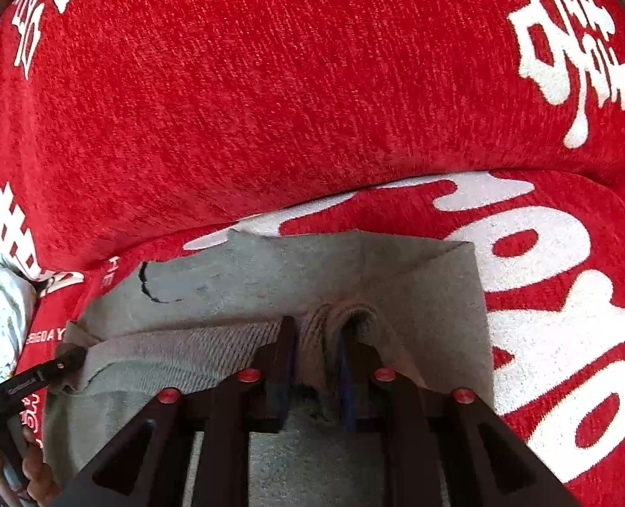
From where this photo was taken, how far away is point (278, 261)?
About 18.9 cm
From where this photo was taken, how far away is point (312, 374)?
About 10.0 cm
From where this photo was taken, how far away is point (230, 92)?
About 12.6 cm
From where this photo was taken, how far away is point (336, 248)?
About 17.8 cm
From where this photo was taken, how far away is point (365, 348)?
About 9.5 cm
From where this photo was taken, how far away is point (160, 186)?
About 17.3 cm
